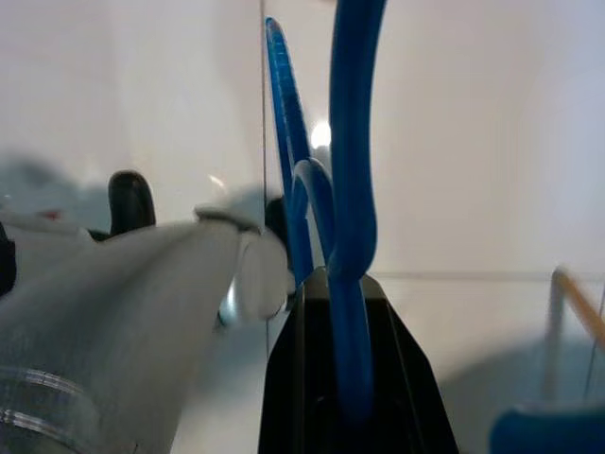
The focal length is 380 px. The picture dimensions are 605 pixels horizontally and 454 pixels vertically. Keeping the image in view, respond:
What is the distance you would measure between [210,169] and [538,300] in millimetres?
606

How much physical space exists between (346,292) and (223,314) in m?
0.228

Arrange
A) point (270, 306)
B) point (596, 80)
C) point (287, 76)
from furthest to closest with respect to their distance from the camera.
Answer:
point (596, 80) → point (270, 306) → point (287, 76)

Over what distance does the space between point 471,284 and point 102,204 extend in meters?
0.648

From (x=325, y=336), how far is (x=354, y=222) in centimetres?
2.4

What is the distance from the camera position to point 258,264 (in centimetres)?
31.7

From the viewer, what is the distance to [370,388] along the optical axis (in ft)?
0.217

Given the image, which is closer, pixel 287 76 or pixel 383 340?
pixel 383 340

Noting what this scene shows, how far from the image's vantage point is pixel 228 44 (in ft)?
1.933

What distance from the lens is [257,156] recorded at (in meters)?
0.622

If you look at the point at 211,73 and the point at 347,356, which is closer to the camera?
the point at 347,356

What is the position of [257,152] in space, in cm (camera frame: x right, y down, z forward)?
(-7.3, -11.0, 62.1)

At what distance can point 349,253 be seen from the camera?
69 millimetres

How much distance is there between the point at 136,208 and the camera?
0.546 metres

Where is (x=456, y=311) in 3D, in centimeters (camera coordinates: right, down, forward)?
(27.5, 16.4, 67.3)

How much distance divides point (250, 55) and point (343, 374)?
0.603m

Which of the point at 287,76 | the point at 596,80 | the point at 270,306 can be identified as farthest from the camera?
the point at 596,80

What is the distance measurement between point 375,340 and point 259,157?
0.571 meters

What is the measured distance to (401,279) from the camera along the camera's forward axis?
2.187 ft

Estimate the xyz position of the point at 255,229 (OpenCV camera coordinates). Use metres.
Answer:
(-0.039, 0.008, 0.322)

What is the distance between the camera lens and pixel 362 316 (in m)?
0.071

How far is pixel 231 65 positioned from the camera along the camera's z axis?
1.956 ft
